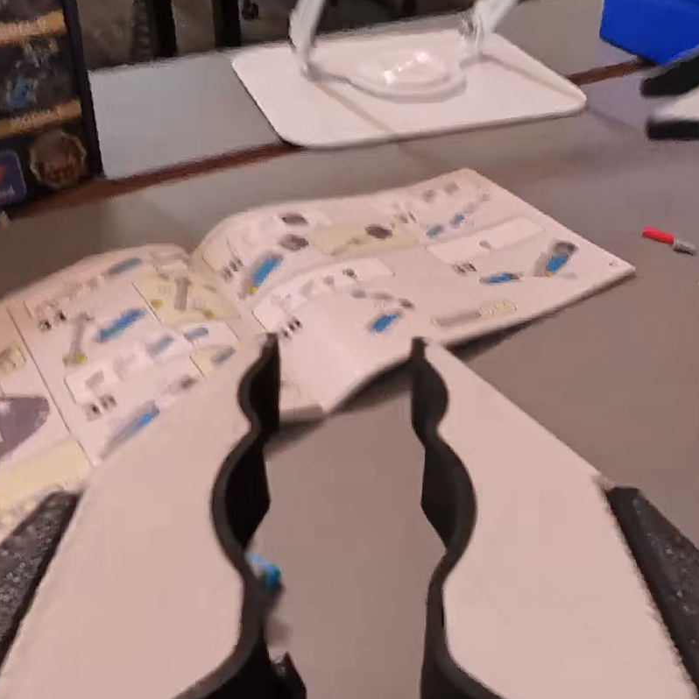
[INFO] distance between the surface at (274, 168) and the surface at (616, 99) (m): 0.264
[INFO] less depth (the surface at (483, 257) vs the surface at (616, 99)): surface at (483, 257)
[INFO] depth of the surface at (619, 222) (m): 0.394
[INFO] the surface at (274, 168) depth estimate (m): 0.432
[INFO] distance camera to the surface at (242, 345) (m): 0.293
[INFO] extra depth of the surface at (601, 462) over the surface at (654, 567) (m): 0.180
